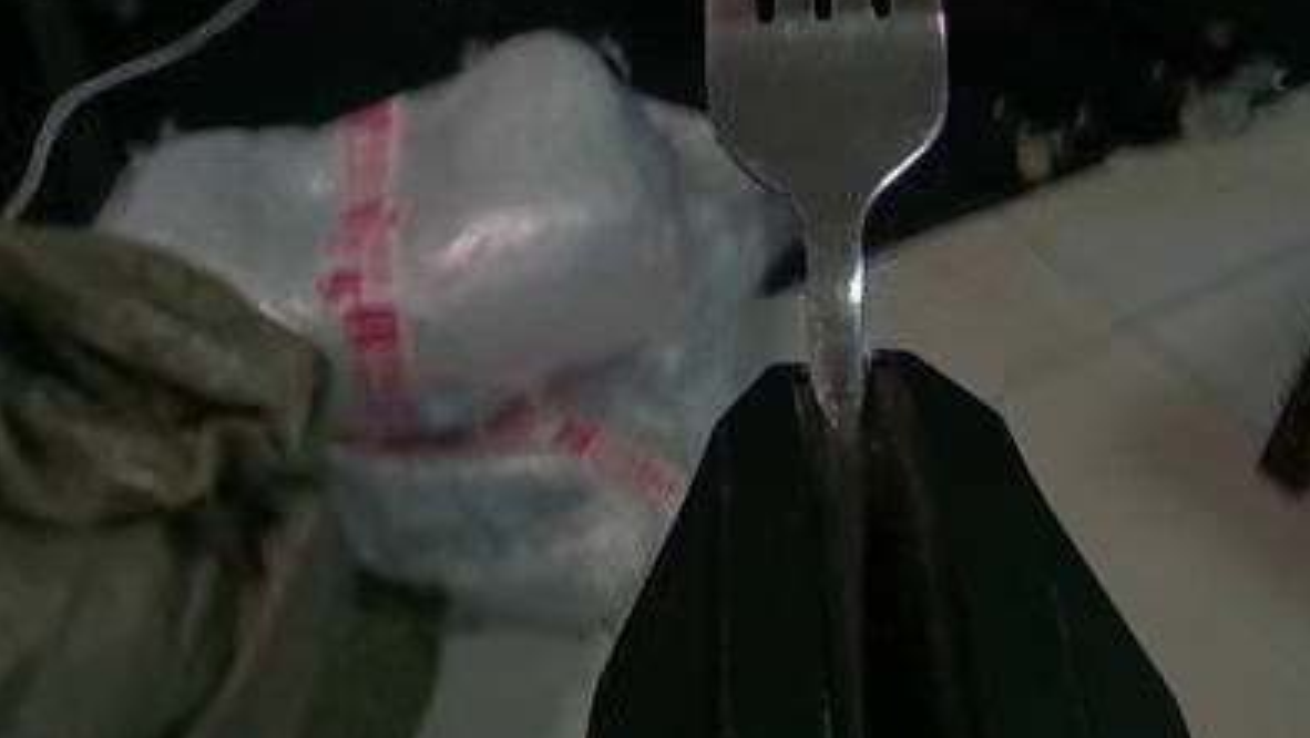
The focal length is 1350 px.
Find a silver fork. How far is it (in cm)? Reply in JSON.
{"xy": [822, 94], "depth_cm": 12.0}
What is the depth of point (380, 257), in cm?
90.5
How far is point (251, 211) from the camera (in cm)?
98.2
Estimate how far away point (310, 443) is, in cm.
65.4
